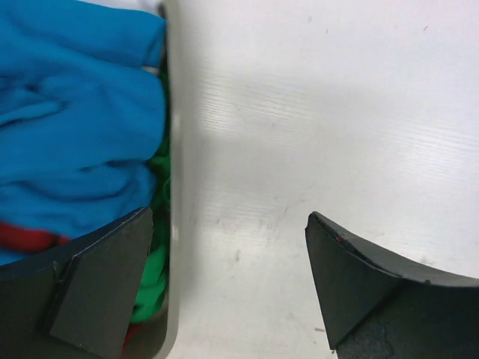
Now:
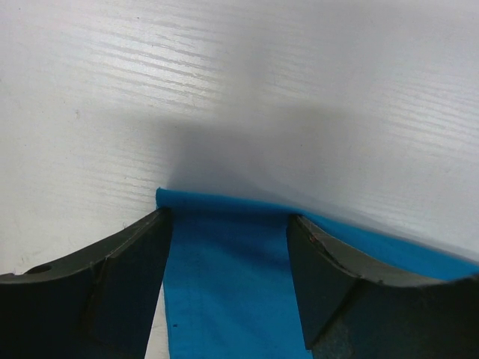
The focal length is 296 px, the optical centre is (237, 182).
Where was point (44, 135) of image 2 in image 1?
[255, 136]
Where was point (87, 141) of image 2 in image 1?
[276, 139]
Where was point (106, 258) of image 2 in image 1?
on the gripper
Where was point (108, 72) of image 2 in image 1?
[293, 104]
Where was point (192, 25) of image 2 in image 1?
[335, 82]
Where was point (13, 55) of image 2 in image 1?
[249, 98]
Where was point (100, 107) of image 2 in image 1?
[286, 121]
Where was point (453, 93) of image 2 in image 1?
[458, 110]
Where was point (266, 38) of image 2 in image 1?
[368, 88]
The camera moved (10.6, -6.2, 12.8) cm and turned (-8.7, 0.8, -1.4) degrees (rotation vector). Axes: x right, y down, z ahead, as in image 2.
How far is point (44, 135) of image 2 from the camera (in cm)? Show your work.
In image 1: (255, 136)
Lens distortion: small
Without the rotation = (255, 136) rotated by (8.7, -0.8, 1.4) degrees = (253, 89)
Shift in x = 253 - 44 = 209 px
Pixels from centre = 253 - 237 = 16 px
Depth = (focal length * move right - pixels from centre * move ahead) / shift = (296 * 10.6 - 16 * 12.8) / 209 = (3137.6 - 204.8) / 209 = 2932.8 / 209 = 14.0 cm
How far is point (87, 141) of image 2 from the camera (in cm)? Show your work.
In image 1: (276, 139)
Lens distortion: small
Without the rotation = (276, 139) rotated by (8.7, -0.8, 1.4) degrees = (275, 93)
Shift in x = 275 - 87 = 188 px
Pixels from centre = 275 - 237 = 38 px
Depth = (focal length * move right - pixels from centre * move ahead) / shift = (296 * 10.6 - 38 * 12.8) / 188 = (3137.6 - 486.4) / 188 = 2651.2 / 188 = 14.1 cm
